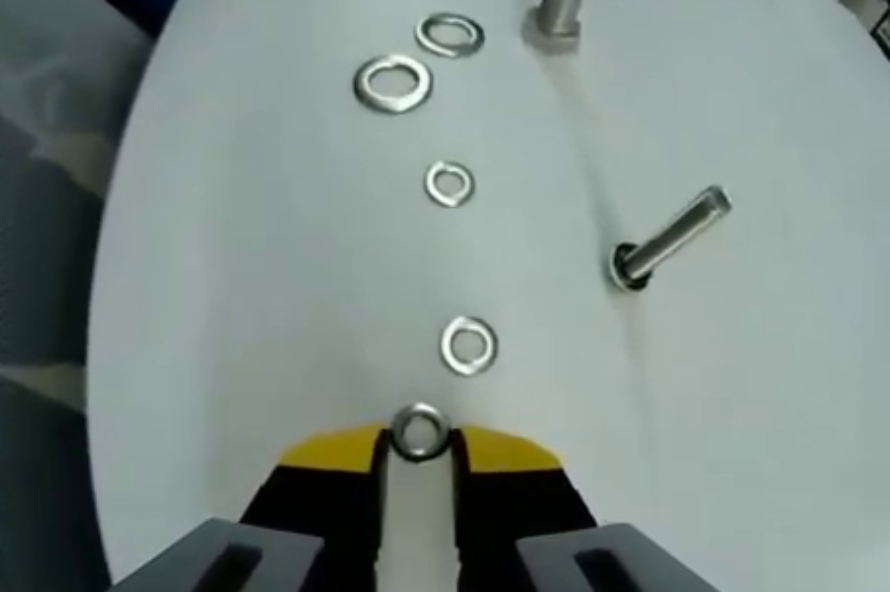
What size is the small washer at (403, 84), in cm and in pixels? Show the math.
Real size ≈ 3.5 cm
Edge pixels: (355, 84), (432, 84)
Size in pixels = 432 − 355 = 77 px
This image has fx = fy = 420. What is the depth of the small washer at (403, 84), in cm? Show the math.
Distance = focal length × real size ÷ size in pixels = 420 × 3.5 ÷ 77 = 19.1 cm
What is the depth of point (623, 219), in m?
0.15
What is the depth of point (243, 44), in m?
0.20
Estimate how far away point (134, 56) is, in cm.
22.1
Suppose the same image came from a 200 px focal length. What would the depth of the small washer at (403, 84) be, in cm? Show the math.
Distance = focal length × real size ÷ size in pixels = 200 × 3.5 ÷ 77 = 9.1 cm
